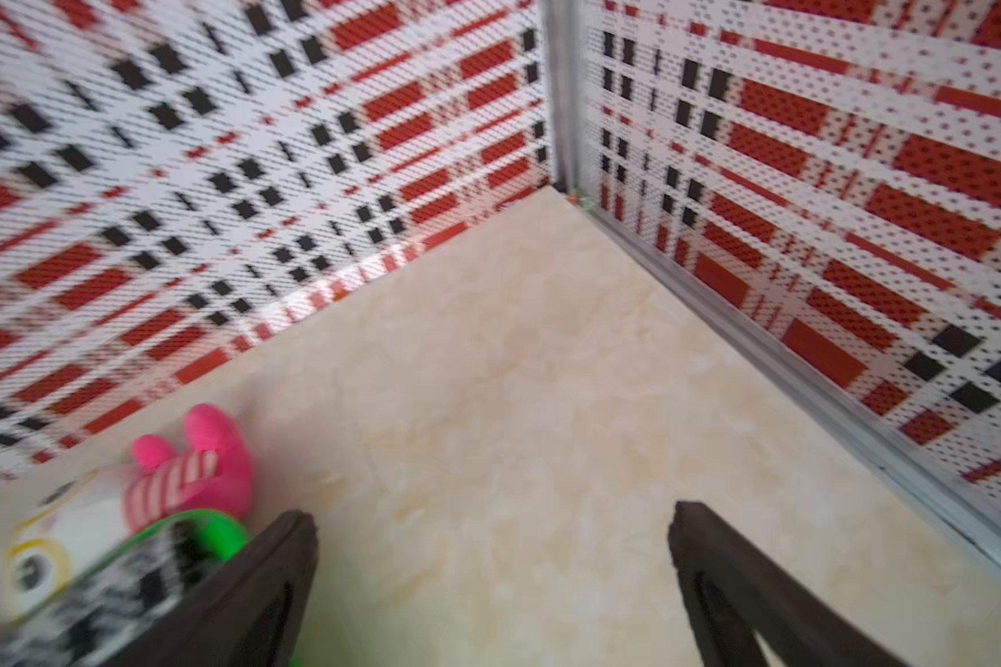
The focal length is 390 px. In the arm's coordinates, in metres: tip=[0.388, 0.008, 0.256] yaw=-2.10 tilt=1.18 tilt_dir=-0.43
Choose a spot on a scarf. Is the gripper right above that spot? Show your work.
Scarf: pixel (115, 587)
Spot straight below the gripper: (564, 628)
Gap right in the picture ~ -0.260 m
Gap up in the picture ~ 0.011 m
Picture right, in the arm's axes = (cos(yaw), sin(yaw)) = (cos(-2.10), sin(-2.10)) = (-0.505, -0.863)
Picture up, in the arm's axes = (-sin(yaw), cos(yaw)) = (0.863, -0.505)
Move = gap right * picture right + gap up * picture up = -0.260 * (-0.505, -0.863) + 0.011 * (0.863, -0.505) = (0.141, 0.219) m
New position = tip + move = (0.388, 0.008) + (0.141, 0.219) = (0.529, 0.227) m
Distance to move = sqrt(0.141**2 + 0.219**2) = 0.260 m
Lined up (within 0.02 m)? 0.260 >= 0.02, so no
